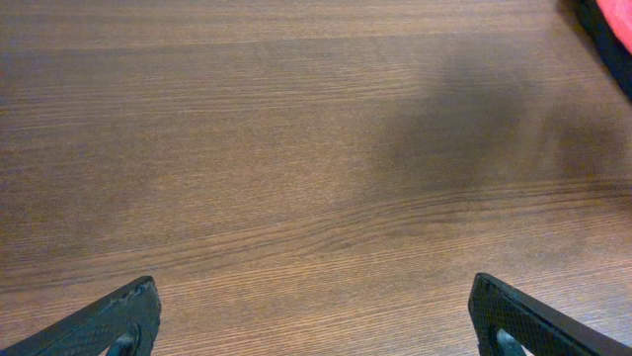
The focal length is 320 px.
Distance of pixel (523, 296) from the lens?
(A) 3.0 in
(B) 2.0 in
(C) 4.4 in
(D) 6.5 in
(A) 3.0 in
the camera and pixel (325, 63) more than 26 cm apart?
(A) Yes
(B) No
(A) Yes
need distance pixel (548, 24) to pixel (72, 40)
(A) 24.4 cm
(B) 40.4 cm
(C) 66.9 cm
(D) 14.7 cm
(C) 66.9 cm
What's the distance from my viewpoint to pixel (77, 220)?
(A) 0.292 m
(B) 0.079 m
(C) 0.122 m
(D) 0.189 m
(A) 0.292 m
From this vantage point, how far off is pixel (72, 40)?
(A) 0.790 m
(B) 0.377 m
(B) 0.377 m
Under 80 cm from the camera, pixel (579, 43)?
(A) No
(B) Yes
(B) Yes
